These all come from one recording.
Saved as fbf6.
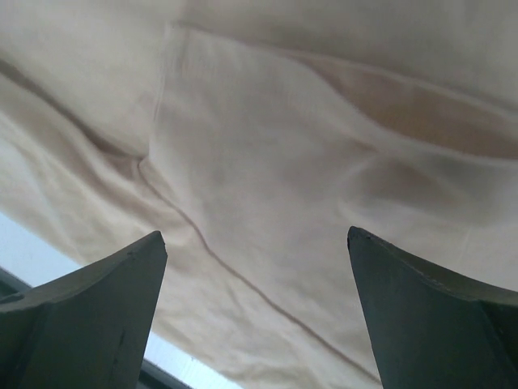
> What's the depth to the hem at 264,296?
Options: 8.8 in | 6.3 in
8.8 in
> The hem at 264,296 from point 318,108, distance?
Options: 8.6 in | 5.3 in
5.3 in
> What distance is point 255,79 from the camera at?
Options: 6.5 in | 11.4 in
6.5 in
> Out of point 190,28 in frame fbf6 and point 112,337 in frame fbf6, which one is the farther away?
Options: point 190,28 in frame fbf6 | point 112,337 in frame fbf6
point 190,28 in frame fbf6
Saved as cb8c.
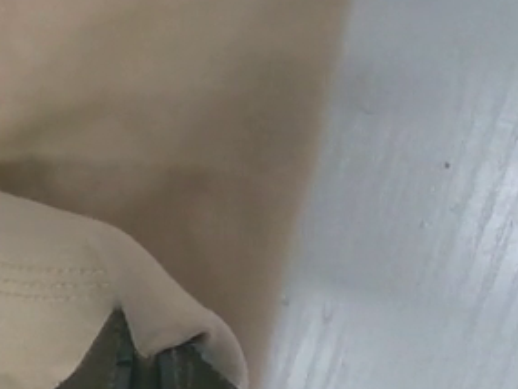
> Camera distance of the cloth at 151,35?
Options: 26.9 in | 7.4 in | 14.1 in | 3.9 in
7.4 in
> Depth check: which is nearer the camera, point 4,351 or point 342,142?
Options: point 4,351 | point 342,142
point 4,351
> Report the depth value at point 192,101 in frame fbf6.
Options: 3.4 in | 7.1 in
7.1 in
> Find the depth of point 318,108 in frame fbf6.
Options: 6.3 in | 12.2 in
6.3 in
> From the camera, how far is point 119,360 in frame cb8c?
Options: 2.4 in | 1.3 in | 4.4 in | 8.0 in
4.4 in
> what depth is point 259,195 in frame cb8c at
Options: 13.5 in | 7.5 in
7.5 in
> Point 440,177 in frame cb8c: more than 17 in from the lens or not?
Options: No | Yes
No
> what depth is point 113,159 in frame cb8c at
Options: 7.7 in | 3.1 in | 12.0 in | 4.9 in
7.7 in
